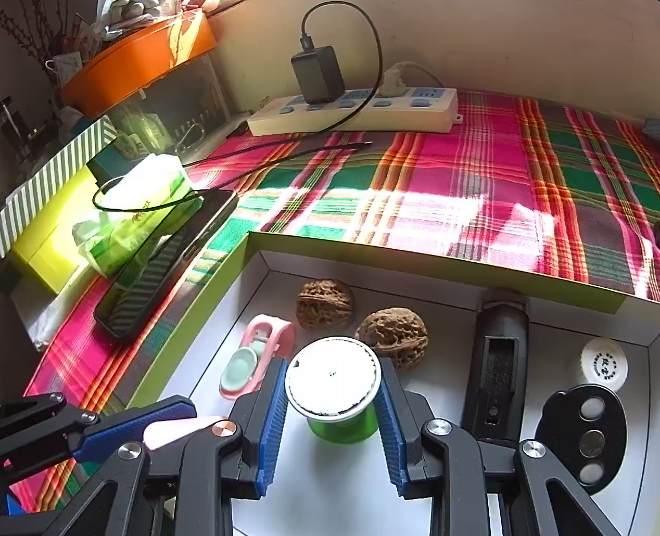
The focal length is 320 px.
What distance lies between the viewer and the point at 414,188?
226 mm

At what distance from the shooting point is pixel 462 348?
137mm

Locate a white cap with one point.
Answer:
[601,362]

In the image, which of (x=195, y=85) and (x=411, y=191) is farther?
(x=195, y=85)

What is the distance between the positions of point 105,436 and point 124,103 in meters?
0.43

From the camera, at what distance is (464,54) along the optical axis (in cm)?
30.9

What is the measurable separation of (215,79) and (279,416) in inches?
20.65

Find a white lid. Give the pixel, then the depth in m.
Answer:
(332, 381), 0.102 m

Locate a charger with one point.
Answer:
[356, 112]

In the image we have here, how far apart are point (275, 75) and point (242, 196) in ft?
0.92

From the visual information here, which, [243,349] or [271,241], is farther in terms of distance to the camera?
[271,241]

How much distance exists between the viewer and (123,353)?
0.20 m

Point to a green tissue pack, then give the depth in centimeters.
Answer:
(139, 218), 26.8 centimeters

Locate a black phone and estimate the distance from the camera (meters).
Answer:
(162,276), 0.225 meters

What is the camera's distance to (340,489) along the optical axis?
0.11 m

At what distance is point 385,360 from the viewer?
0.369 ft

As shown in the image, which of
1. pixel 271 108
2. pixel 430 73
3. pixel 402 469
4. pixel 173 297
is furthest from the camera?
pixel 271 108

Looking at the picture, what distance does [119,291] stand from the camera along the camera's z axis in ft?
0.77

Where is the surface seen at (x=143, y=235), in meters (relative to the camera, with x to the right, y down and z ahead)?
(-0.179, -0.034, 0.270)

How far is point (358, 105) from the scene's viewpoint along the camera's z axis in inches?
12.24

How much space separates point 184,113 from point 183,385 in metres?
0.42

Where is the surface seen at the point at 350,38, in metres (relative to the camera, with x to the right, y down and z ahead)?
(0.027, -0.310, 0.350)
